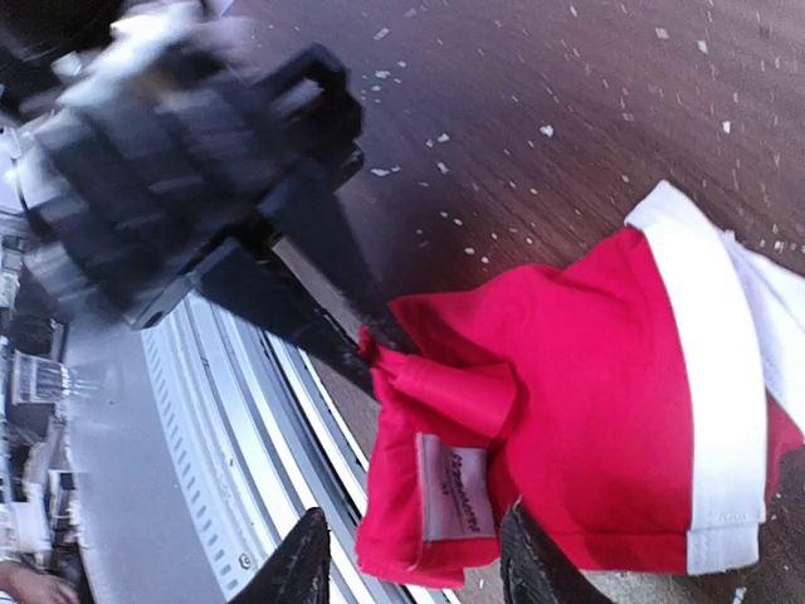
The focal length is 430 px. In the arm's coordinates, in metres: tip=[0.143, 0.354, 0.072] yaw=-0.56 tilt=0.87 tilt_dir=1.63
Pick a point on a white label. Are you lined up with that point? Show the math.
White label: at (457, 508)
Spot straight below the gripper: (460, 509)
Error right in the picture ≈ -0.003 m
Error up in the picture ≈ -0.001 m
Picture right, in the arm's axes = (cos(yaw), sin(yaw)) = (cos(-0.56), sin(-0.56)) = (0.847, -0.531)
Picture up, in the arm's axes = (-sin(yaw), cos(yaw)) = (0.531, 0.847)
Move = error right · picture right + error up · picture up = -0.003 · (0.847, -0.531) + (-0.001) · (0.531, 0.847) = (-0.003, 0.001) m
Target = tip + move = (0.143, 0.354) + (-0.003, 0.001) = (0.140, 0.355) m
Distance to move = √((-0.003)² + 0.001²) = 0.003 m
Lined up (within 0.02 m)? 0.003 < 0.02, so yes
